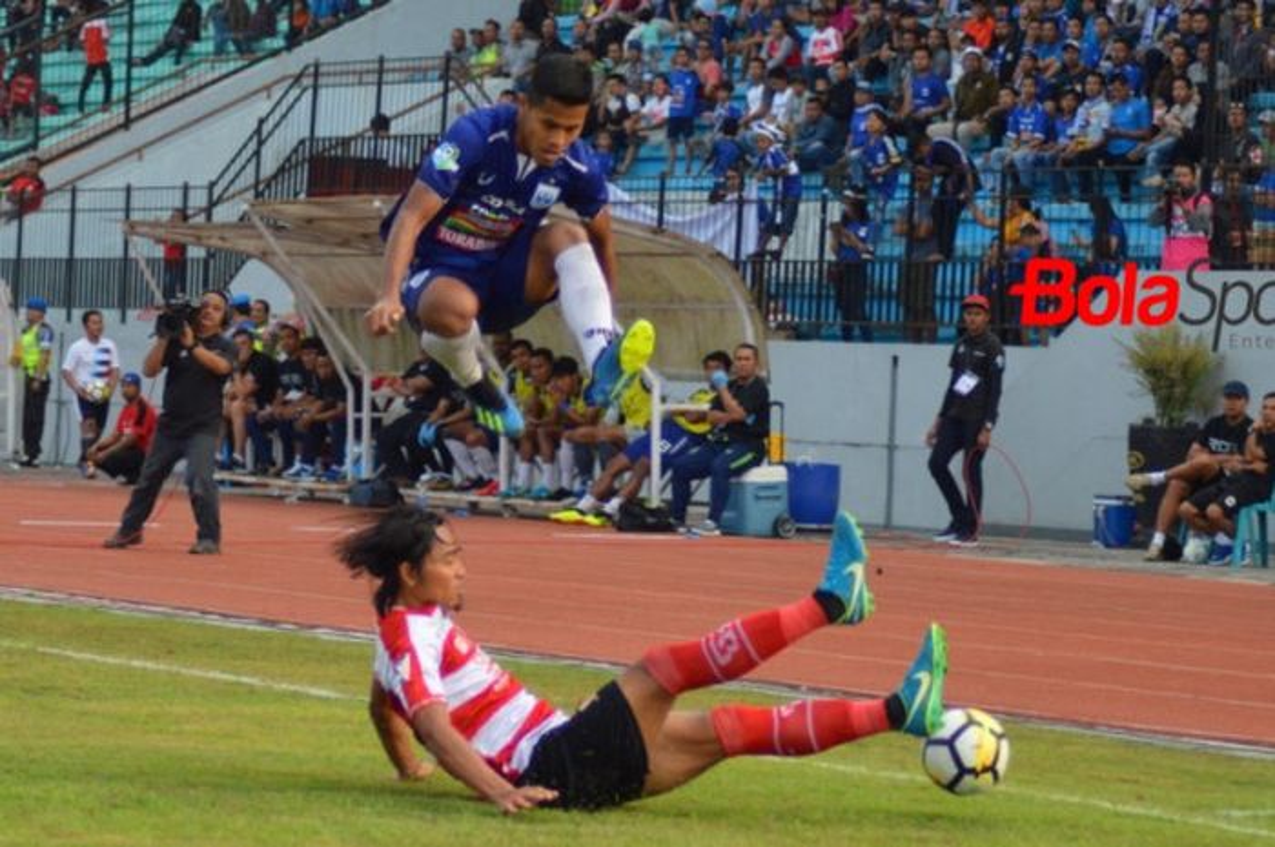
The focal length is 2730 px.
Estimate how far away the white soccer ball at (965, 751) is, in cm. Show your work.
Opposite edges: (920, 751), (1010, 751)
Real size ≈ 27.1 cm
Size in pixels = 1010 - 920 = 90 px
Depth = focal length × real size / size in pixels = 2730 × 27.1 / 90 = 822.0 cm
